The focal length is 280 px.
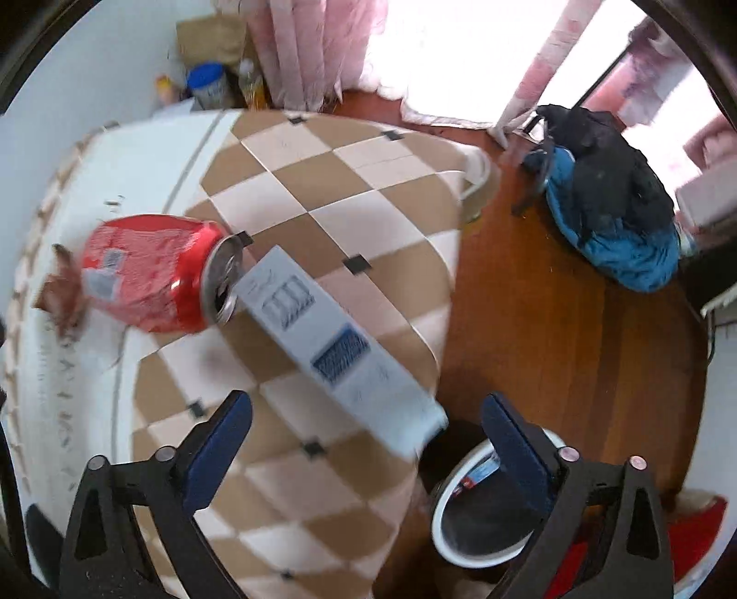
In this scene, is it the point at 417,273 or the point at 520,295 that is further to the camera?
the point at 520,295

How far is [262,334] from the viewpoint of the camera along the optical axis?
0.544 feet

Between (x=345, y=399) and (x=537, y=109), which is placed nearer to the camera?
(x=345, y=399)

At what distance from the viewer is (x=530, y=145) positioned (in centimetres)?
73.7

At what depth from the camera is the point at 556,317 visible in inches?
25.07

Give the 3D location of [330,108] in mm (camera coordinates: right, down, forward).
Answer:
(-107, -614, 692)

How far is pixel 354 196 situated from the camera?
0.185m

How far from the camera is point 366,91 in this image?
711 millimetres

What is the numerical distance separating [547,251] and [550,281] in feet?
0.289

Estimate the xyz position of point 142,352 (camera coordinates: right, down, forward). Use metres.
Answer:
(-0.163, 0.029, 0.158)

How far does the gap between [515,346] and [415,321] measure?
0.563 metres

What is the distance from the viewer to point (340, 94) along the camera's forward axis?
2.218ft

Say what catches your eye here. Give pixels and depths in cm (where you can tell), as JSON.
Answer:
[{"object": "bin", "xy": [479, 549]}, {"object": "table", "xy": [369, 194], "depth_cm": 18.6}]

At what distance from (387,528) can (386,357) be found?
124 mm

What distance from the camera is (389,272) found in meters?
0.176

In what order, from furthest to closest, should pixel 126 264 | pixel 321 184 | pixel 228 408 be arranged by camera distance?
pixel 321 184 > pixel 126 264 > pixel 228 408

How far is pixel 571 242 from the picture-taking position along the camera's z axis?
601 millimetres

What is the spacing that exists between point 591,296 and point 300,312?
878mm
